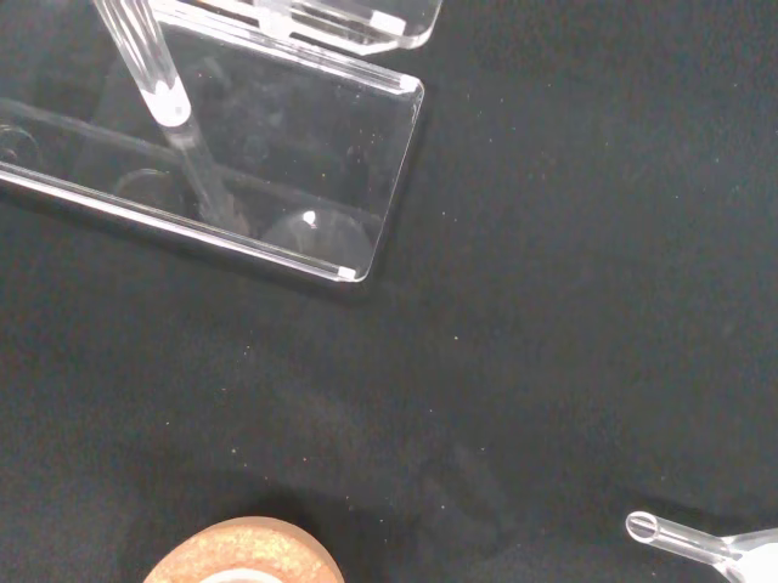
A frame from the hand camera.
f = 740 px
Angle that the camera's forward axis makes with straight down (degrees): 13
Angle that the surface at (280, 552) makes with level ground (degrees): 21
